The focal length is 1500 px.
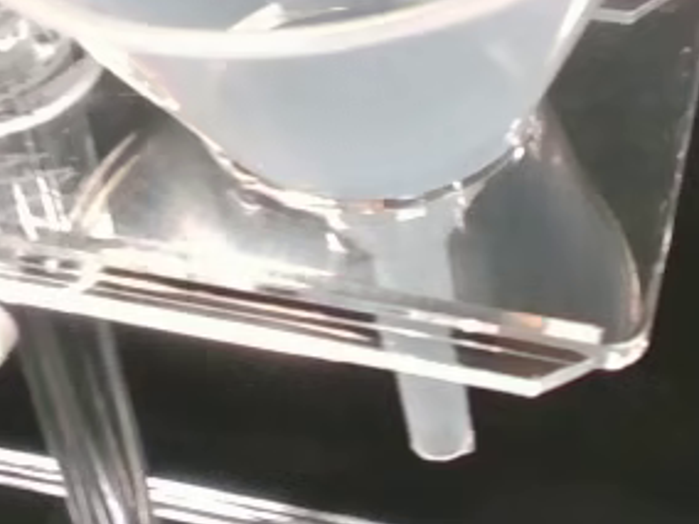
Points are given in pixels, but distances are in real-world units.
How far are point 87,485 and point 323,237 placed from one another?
119 millimetres

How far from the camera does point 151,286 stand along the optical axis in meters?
0.186

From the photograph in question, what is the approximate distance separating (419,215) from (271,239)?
0.019m

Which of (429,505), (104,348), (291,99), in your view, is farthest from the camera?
(429,505)

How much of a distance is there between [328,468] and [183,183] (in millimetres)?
204

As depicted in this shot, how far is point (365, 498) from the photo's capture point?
380 mm

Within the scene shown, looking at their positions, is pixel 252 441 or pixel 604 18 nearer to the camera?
pixel 604 18

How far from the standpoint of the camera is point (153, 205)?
192 millimetres

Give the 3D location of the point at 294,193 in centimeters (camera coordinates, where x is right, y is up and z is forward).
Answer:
(-0.7, 0.9, 18.6)

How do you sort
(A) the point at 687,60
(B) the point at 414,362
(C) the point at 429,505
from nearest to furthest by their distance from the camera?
(B) the point at 414,362 → (A) the point at 687,60 → (C) the point at 429,505

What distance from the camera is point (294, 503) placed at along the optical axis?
379 mm

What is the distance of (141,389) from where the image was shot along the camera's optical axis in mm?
407

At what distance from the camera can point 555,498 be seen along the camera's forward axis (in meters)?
0.377

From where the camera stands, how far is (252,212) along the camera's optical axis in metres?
0.188

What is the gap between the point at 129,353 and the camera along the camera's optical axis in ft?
1.364

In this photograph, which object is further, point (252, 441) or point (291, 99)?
point (252, 441)

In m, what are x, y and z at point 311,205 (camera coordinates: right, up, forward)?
(-0.005, 0.007, 0.186)

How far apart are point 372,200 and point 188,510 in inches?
8.23

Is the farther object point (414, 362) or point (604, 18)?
point (604, 18)

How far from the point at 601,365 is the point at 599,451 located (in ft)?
0.724

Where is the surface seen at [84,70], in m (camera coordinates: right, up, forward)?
(-0.037, 0.027, 0.210)

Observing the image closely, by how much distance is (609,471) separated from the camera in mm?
382
